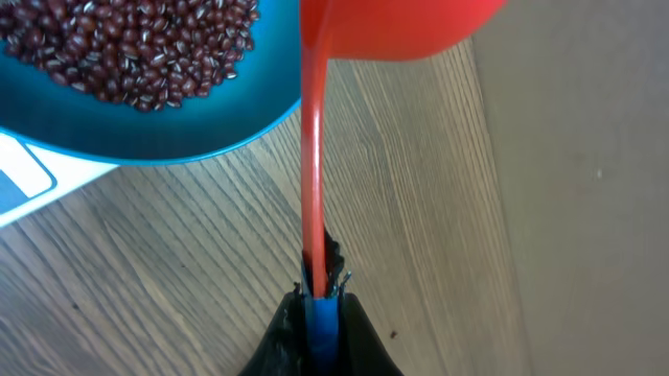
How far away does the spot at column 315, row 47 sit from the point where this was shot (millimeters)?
71 mm
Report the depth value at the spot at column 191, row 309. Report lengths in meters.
0.253 m
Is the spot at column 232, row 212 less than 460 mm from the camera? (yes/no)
Yes
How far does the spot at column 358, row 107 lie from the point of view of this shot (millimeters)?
297 mm
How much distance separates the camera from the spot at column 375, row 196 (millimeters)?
327 mm
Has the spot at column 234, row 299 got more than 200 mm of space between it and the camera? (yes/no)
Yes
